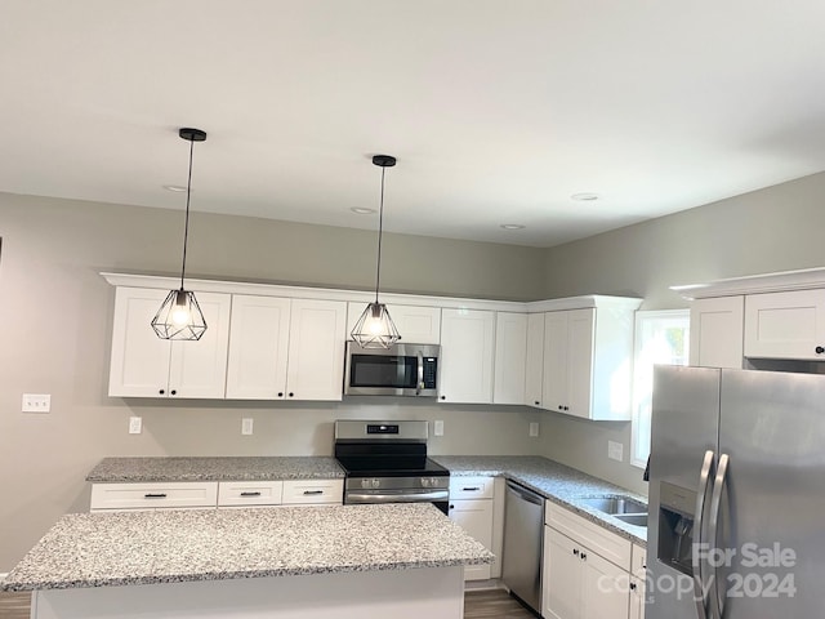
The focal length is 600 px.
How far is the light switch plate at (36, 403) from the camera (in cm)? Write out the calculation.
Edge pixels: (21, 403), (50, 403)
Actual size ~ 20.1 cm
Apparent size = 50 - 21 = 29 px
Distance from the camera = focal length * actual size / apparent size = 600 * 20.1 / 29 = 415.9 cm
